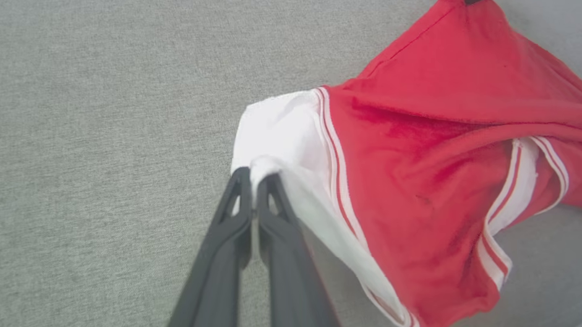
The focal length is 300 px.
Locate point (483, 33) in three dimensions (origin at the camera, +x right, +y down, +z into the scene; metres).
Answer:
(0.215, -0.146, 0.343)

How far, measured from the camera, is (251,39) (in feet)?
0.915

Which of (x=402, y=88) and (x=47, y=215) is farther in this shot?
(x=402, y=88)

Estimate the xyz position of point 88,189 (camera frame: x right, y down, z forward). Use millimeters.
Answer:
(-134, 17, 191)

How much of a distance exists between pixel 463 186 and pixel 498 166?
4.6cm

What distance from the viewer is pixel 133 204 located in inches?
7.61

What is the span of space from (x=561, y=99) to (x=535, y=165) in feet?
0.397

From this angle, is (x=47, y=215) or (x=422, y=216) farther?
(x=422, y=216)

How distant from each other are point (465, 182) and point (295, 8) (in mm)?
229

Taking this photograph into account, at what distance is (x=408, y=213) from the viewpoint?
21.6 centimetres

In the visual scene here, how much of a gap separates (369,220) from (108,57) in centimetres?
24.4

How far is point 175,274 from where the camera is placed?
0.184 m

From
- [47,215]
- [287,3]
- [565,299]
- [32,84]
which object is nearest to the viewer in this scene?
[47,215]

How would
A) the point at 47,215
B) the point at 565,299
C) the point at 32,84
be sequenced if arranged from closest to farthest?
the point at 47,215
the point at 32,84
the point at 565,299

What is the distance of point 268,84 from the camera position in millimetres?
256

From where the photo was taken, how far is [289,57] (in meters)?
0.275

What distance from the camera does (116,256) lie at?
180 mm

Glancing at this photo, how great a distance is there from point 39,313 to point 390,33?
36.5 centimetres

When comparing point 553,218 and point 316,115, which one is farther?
point 553,218

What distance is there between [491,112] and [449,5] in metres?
0.159

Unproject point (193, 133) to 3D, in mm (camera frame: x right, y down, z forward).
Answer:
(-73, -23, 222)

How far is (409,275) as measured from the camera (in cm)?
20.0

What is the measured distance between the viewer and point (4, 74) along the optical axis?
0.218m
